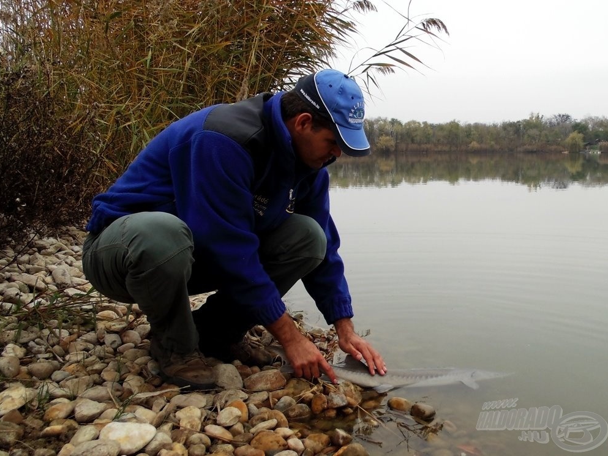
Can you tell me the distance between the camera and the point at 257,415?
6.74ft

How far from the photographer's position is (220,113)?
6.71 ft

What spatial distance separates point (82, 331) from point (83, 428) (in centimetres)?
94

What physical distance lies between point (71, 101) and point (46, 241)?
1.08 meters

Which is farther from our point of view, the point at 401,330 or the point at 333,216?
the point at 333,216

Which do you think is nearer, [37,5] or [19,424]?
[19,424]

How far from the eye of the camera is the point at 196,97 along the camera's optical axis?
173 inches

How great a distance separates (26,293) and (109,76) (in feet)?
6.87

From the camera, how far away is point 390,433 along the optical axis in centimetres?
214

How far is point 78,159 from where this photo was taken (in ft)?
10.8

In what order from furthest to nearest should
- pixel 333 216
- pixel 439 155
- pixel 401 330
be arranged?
pixel 439 155, pixel 333 216, pixel 401 330

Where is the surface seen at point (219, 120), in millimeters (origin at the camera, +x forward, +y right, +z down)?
(2009, -313, -397)

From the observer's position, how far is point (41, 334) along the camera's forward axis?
2435mm

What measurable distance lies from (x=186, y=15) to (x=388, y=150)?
116ft

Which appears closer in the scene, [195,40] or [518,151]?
[195,40]

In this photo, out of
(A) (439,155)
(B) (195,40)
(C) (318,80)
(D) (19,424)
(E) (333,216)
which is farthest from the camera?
(A) (439,155)

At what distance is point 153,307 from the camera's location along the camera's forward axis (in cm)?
203

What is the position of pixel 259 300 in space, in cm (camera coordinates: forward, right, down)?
(206, -17, 27)

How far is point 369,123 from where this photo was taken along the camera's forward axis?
32874mm

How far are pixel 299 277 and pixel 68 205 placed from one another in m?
1.81

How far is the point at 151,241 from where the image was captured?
1.90 meters

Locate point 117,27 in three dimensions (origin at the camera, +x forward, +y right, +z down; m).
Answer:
(4.37, -1.51, -1.61)

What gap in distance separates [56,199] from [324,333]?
70.9 inches
